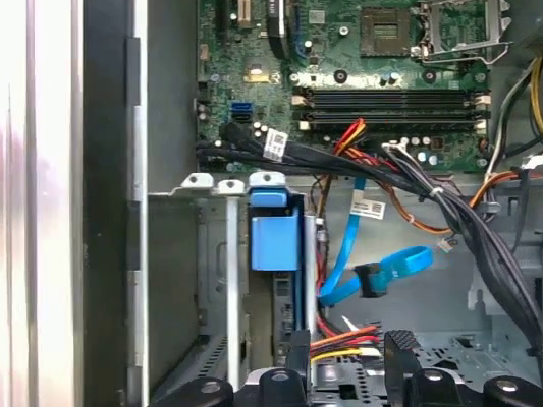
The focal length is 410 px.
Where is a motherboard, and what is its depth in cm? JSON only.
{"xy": [322, 37], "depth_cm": 34.3}
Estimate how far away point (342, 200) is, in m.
0.353
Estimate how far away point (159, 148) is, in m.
0.246
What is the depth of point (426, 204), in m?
0.354
